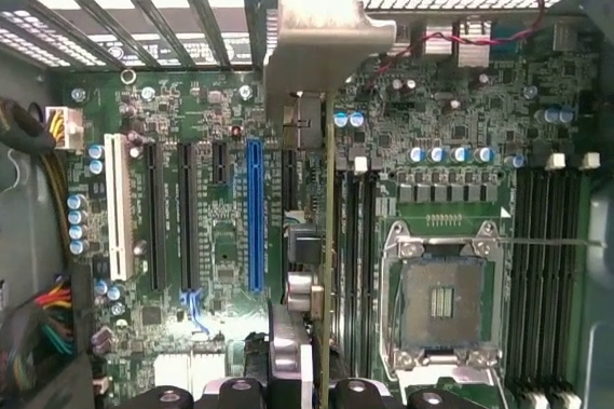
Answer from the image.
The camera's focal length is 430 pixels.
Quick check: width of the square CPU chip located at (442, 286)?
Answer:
4.9 cm
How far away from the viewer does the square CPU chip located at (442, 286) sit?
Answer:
26.2 cm
